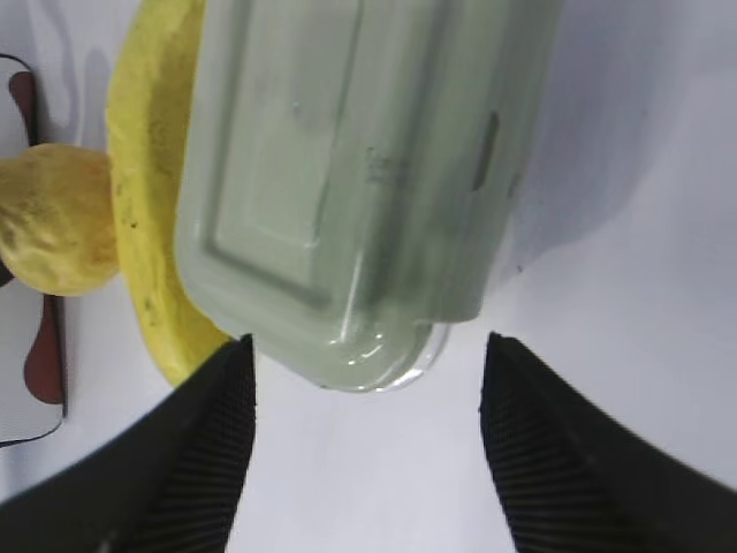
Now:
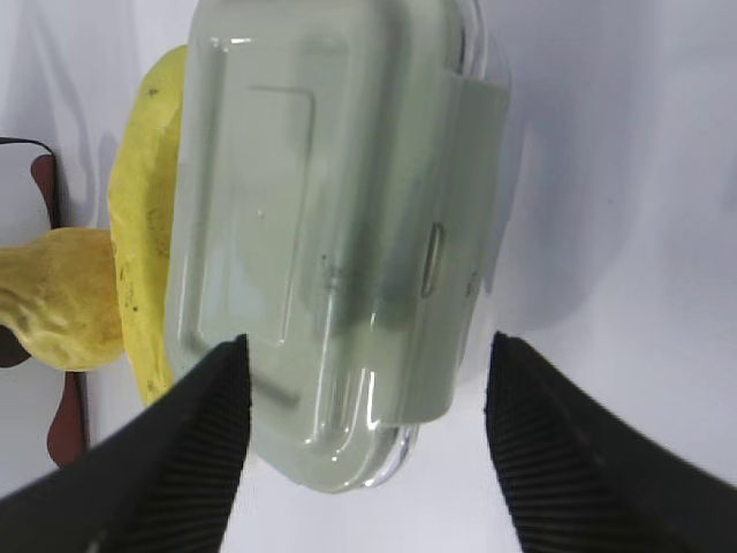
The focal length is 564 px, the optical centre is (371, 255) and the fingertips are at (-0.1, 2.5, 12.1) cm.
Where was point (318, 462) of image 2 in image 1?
[343, 362]
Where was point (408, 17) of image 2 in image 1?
out of view
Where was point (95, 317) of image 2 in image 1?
[85, 236]
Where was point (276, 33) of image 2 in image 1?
out of view
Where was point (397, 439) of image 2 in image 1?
[430, 337]
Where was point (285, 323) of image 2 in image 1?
[318, 223]
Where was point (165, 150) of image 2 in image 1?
[170, 57]
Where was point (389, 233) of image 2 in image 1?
[442, 123]
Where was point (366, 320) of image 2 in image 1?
[411, 214]
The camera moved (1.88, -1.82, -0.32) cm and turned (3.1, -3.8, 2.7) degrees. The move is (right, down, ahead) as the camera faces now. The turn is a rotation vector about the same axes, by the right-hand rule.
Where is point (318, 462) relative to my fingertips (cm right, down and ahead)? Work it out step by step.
Same point in image 1: (343, 362)
Lens distortion: small
With the camera's turn undone = (343, 362) rotated by (-3.1, 3.8, -2.7) degrees = (386, 394)
Shift in x = 386 - 318 = 68 px
Pixels from centre = 386 - 371 = 15 px
Depth = (focal length * move right - pixels from centre * move ahead) / shift = (564 * 1.88 - 15 * (-0.32)) / 68 = (1060.32 - (-4.8)) / 68 = 1065.12 / 68 = 15.7 cm
Right of the camera = (x - centre x) * depth / focal length = (318 - 371) * 15.7 / 564 = -1.5 cm
Down from the camera = (y - centre y) * depth / focal length = (462 - 255) * 15.7 / 564 = 5.8 cm
From the fingertips = (right, down, depth) - fingertips = (-1.5, 5.8, 15.7) - (-0.1, 2.5, 12.1) = (-1.4, 3.3, 3.6) cm
If I closed now, would that point be between the fingertips? no
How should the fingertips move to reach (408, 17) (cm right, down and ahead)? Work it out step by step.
Same point in image 1: out of view, so can't triangulate
Depth ≈ 12.4 cm
Right of the camera = (x - centre x) * depth / focal length = (408 - 371) * 12.4 / 564 = 0.8 cm
Down from the camera = (y - centre y) * depth / focal length = (17 - 255) * 12.4 / 564 = -5.2 cm
From the fingertips = (right, down, depth) - fingertips = (0.8, -5.2, 12.4) - (-0.1, 2.5, 12.1) = (0.9, -7.7, 0.3) cm
If I closed now, would that point be between the fingertips? no
